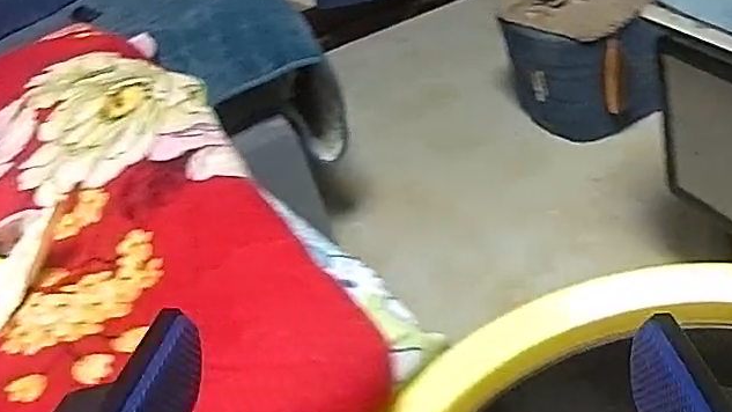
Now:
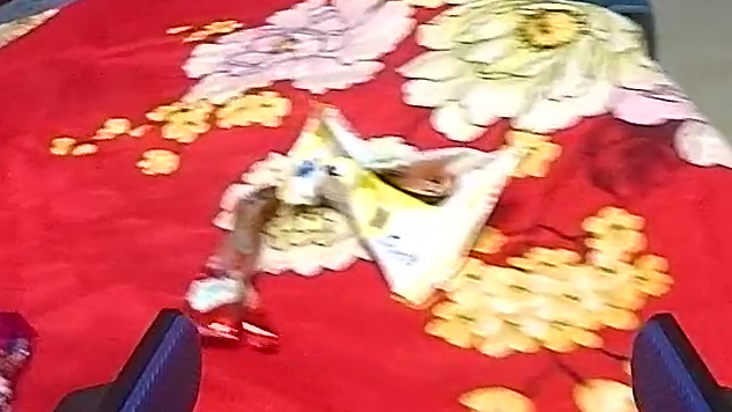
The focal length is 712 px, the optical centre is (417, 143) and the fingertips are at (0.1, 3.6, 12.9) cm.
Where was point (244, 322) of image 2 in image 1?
out of view
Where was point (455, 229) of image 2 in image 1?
[16, 272]
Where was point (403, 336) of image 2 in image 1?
out of view
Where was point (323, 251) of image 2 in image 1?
out of view
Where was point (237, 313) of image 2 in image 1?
out of view
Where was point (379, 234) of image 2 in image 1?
out of view
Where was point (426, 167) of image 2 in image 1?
[9, 232]
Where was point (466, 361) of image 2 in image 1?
[15, 362]
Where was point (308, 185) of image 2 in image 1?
out of view
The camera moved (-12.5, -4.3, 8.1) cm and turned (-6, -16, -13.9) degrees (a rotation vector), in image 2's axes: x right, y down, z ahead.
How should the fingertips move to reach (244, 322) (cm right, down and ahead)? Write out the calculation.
In image 1: out of view, so can't triangulate
Depth ≈ 25.4 cm
Right of the camera ≈ -6.4 cm
Down from the camera ≈ 6.6 cm
From the fingertips = (right, down, depth) - fingertips = (-6.4, 6.6, 25.4) - (0.1, 3.6, 12.9) = (-6.5, 3.0, 12.5) cm
Between the fingers? no
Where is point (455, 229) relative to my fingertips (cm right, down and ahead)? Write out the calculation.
In image 1: (16, 272)
Lens distortion: too large to triangulate
Depth ≈ 27.3 cm
Right of the camera = (x - centre x) * depth / focal length = (455 - 417) * 27.3 / 712 = 1.5 cm
Down from the camera = (y - centre y) * depth / focal length = (229 - 143) * 27.3 / 712 = 3.3 cm
From the fingertips = (right, down, depth) - fingertips = (1.5, 3.3, 27.3) - (0.1, 3.6, 12.9) = (1.4, -0.3, 14.4) cm
Between the fingers? no
